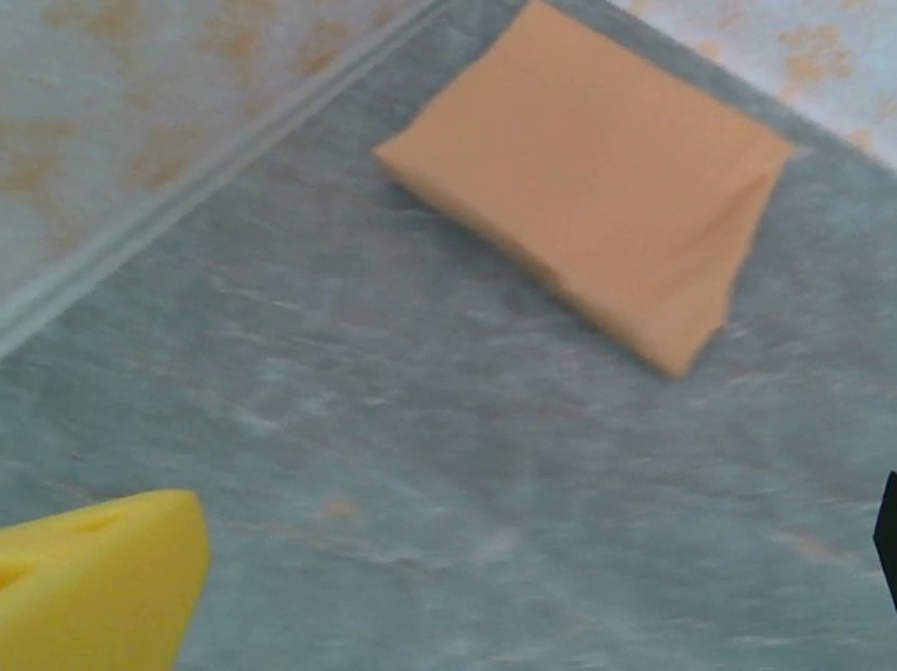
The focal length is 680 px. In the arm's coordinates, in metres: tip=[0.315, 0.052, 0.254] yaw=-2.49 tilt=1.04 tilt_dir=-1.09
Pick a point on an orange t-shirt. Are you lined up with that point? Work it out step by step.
Orange t-shirt: at (583, 195)
Going straight down, the gripper lands at: (395, 632)
Error right in the image: about 0.085 m
Error up in the image: about 0.228 m
Image right, in the arm's axes = (cos(yaw), sin(yaw)) = (cos(-2.49), sin(-2.49)) = (-0.795, -0.606)
Image up, in the arm's axes = (-sin(yaw), cos(yaw)) = (0.606, -0.795)
Move = error right * image right + error up * image up = 0.085 * (-0.795, -0.606) + 0.228 * (0.606, -0.795) = (0.071, -0.233) m
Goal = tip + move = (0.315, 0.052) + (0.071, -0.233) = (0.386, -0.181) m
Distance to move = sqrt(0.071^2 + (-0.233)^2) = 0.244 m
Lined up (within 0.02 m)? 0.244 >= 0.02, so no
